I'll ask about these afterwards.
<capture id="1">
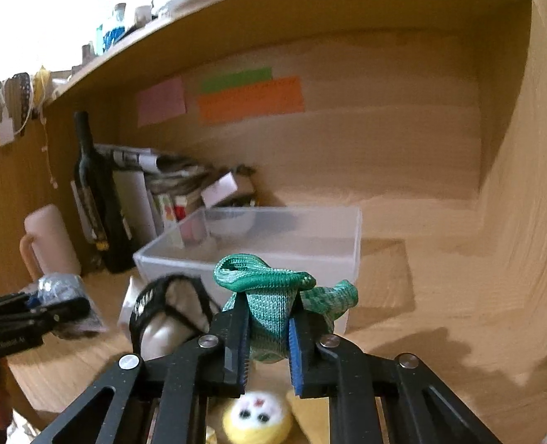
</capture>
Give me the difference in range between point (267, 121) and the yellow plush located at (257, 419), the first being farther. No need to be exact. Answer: Around 305 mm deeper.
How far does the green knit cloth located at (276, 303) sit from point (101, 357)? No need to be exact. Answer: 264 mm or so.
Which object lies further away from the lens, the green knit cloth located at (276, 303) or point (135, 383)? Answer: The green knit cloth located at (276, 303) sits farther back.
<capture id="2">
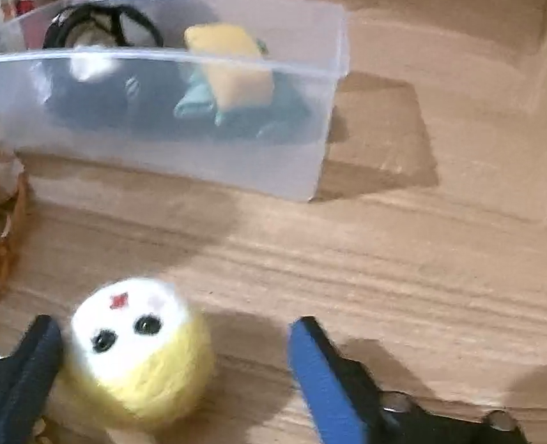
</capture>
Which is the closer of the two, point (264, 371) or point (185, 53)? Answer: Point (264, 371) is the nearer one.
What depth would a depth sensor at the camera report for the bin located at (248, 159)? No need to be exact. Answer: Close to 194 mm.
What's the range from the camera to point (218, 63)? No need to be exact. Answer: Around 158 mm.
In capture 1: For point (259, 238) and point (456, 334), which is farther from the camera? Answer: The farther one is point (259, 238).
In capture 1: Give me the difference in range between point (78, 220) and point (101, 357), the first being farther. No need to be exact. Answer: 214 mm behind.
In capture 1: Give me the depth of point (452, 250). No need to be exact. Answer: 325 mm or so.
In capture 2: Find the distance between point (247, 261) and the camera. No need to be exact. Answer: The depth is 172 mm.
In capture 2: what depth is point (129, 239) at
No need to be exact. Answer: Approximately 174 mm.
